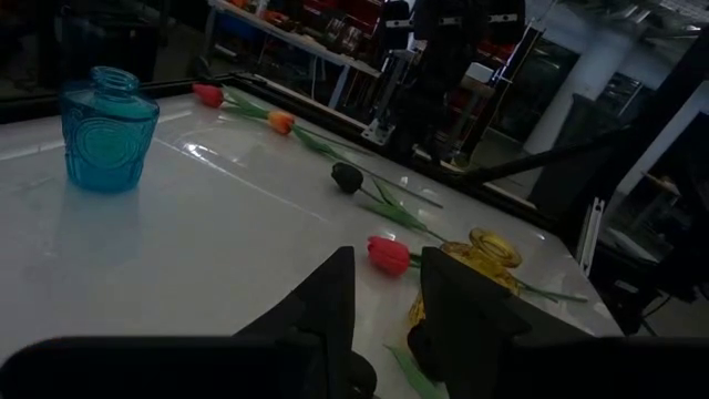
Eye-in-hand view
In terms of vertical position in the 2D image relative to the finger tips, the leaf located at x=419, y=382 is further down.
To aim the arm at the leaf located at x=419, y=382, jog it 3.5 centimeters right and 15.6 centimeters down.
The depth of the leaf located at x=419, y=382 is 25.9 centimeters.
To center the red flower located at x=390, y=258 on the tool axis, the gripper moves 2.3 centimeters right and 12.4 centimeters down.
